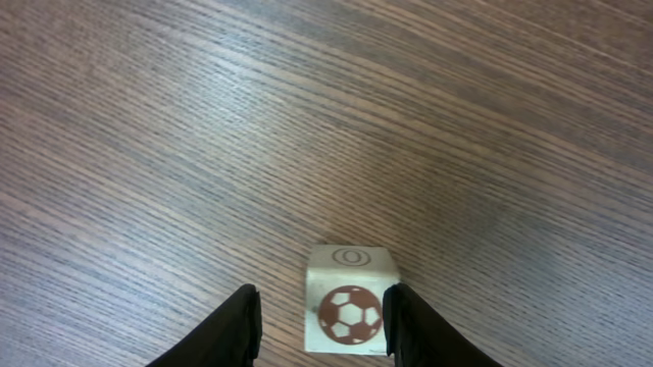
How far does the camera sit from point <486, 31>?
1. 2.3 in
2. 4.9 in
2
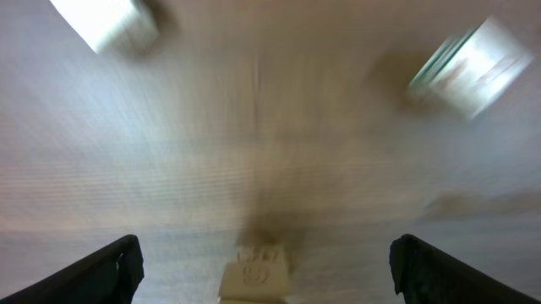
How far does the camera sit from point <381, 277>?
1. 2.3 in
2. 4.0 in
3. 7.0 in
3
